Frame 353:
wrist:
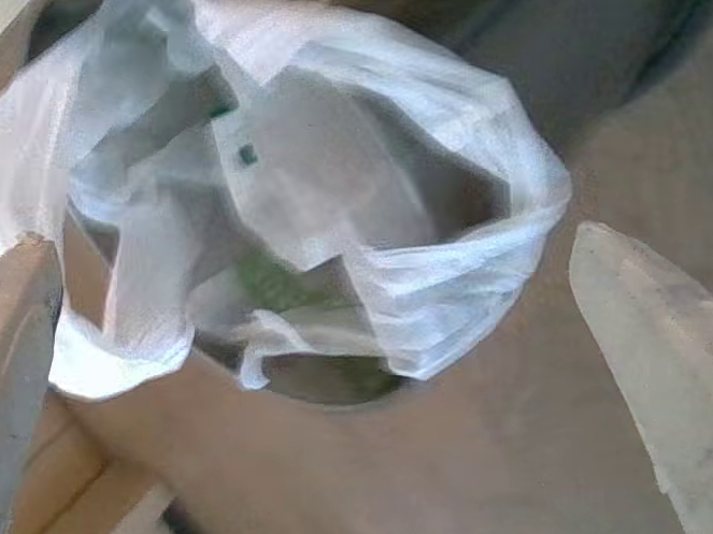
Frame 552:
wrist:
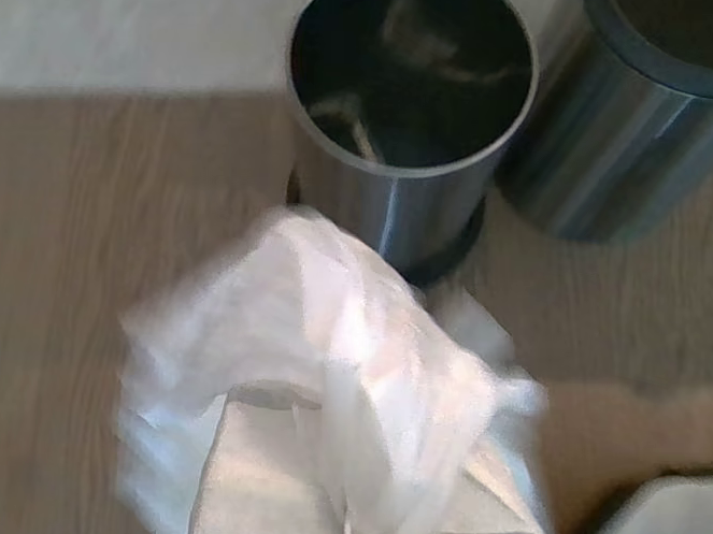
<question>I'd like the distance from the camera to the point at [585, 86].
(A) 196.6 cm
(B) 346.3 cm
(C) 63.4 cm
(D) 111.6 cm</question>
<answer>C</answer>
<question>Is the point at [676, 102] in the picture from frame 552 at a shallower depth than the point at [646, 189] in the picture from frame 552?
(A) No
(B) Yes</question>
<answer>B</answer>
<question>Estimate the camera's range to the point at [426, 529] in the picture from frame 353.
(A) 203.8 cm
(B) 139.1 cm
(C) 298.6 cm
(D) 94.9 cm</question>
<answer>D</answer>
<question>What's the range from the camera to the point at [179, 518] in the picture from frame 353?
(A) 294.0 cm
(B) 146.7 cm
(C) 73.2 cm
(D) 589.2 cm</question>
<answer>B</answer>
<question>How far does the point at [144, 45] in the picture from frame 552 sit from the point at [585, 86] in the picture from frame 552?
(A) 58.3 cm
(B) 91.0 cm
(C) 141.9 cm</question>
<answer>A</answer>
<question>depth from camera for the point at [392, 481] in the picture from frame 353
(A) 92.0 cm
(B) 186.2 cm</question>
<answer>A</answer>
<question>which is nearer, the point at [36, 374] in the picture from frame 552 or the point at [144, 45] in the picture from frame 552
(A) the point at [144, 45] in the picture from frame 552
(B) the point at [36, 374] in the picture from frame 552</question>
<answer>B</answer>
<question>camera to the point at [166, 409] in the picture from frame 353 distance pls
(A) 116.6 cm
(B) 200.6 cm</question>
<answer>A</answer>
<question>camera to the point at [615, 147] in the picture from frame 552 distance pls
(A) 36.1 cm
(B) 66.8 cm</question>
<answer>B</answer>
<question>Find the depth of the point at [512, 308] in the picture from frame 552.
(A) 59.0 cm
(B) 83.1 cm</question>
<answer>B</answer>
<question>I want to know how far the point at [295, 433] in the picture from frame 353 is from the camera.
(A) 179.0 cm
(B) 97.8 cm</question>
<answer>B</answer>
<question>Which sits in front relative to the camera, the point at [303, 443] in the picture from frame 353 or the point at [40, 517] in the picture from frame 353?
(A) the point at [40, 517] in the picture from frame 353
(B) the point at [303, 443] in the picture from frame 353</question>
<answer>B</answer>
